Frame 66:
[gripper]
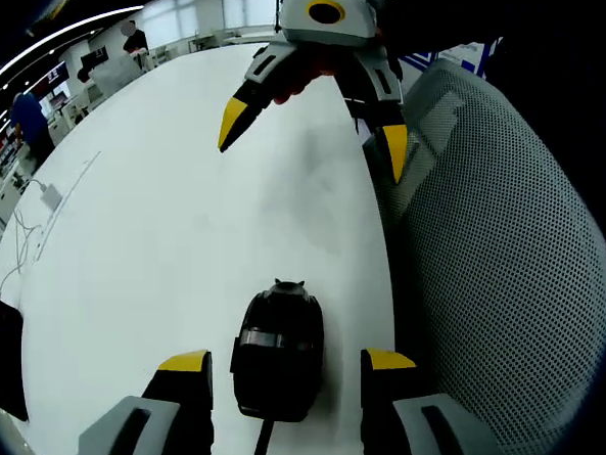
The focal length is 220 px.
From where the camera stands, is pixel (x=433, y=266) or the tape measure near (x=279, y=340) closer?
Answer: the tape measure near (x=279, y=340)
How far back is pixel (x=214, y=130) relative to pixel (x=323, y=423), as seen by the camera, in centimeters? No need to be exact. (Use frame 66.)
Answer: 22 centimetres
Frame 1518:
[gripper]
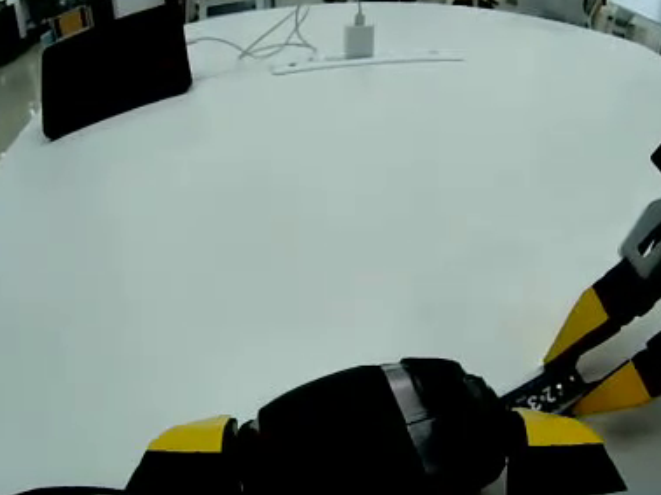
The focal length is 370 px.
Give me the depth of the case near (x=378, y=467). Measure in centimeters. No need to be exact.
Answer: 7 centimetres
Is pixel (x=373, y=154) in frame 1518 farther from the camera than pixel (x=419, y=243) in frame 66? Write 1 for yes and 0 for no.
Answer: 1
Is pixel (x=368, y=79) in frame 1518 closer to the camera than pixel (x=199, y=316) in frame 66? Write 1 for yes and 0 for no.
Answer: 0
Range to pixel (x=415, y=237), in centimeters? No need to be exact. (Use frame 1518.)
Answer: 24 centimetres
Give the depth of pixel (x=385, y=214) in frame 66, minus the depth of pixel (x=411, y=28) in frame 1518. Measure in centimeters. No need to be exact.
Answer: -41 centimetres
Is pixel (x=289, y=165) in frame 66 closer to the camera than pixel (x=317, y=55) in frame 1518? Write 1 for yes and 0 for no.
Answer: 1
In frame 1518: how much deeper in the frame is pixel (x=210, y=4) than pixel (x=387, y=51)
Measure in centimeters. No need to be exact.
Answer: 190 centimetres
